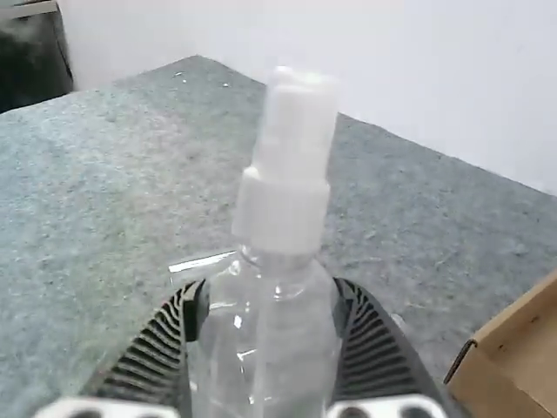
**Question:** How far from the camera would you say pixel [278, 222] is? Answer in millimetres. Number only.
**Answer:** 104

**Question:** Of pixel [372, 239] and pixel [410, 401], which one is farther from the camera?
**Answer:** pixel [372, 239]

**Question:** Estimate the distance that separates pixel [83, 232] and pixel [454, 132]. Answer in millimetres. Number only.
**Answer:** 400

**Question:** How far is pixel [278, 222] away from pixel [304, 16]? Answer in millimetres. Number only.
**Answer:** 472

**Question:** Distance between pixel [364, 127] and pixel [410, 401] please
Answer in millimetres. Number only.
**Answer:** 449

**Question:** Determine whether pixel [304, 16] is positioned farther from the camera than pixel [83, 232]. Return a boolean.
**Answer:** true

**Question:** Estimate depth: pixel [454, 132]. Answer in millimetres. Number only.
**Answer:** 454

